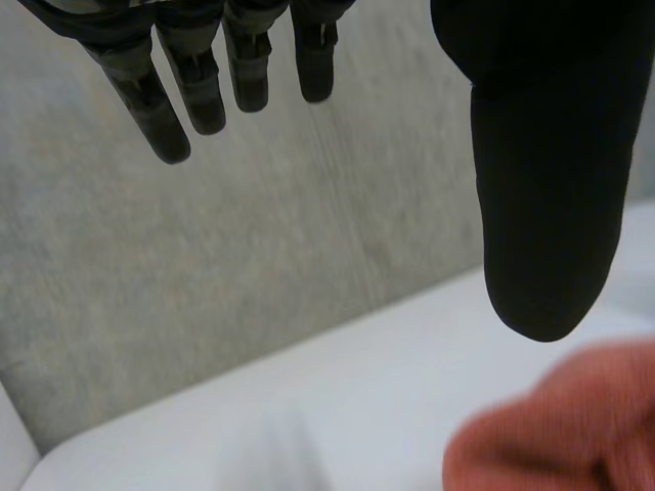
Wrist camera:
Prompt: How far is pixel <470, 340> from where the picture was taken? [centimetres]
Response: 53.3 centimetres

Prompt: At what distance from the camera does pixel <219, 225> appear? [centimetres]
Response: 62.4 centimetres

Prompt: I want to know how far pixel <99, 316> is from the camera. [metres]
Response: 0.594 metres

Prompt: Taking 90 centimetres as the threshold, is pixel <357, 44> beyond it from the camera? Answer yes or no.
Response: no

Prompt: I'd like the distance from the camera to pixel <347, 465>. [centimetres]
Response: 38.7 centimetres

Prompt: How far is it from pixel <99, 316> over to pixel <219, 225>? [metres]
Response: 0.222 metres

